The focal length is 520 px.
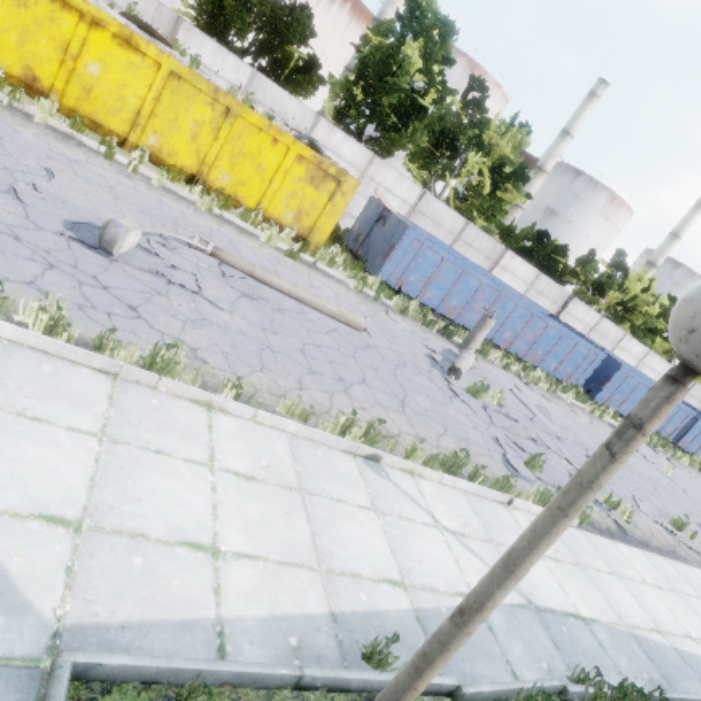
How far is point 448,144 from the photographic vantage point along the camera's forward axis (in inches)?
1075

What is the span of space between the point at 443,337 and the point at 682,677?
11.5 m

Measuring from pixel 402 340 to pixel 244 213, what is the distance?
17.6 ft

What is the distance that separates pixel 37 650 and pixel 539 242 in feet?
109

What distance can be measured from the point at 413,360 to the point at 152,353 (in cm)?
771

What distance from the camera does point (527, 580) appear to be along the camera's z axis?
6517 mm

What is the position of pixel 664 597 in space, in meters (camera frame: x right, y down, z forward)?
(5.46, 4.26, 8.60)

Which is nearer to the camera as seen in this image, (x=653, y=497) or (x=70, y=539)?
(x=70, y=539)

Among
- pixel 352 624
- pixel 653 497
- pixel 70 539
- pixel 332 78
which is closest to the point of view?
pixel 70 539

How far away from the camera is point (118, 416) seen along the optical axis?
16.3 ft

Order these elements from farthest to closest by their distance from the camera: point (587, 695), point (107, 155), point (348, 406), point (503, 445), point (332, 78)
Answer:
point (332, 78)
point (107, 155)
point (503, 445)
point (348, 406)
point (587, 695)

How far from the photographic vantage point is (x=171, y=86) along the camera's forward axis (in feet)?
43.9

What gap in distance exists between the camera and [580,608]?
6673 mm

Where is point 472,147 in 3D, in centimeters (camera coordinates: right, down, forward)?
(703, -1157, 2882)

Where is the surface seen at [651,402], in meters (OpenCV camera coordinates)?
(0.99, 0.17, 1.62)

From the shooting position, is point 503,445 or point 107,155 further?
point 107,155

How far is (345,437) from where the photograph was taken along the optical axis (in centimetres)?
692

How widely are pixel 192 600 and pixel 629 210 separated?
72.3 m

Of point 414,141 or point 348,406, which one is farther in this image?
point 414,141

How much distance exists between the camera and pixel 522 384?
17.9m

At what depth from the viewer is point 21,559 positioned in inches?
132

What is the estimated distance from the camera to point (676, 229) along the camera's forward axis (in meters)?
67.7

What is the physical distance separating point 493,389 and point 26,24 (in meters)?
14.4
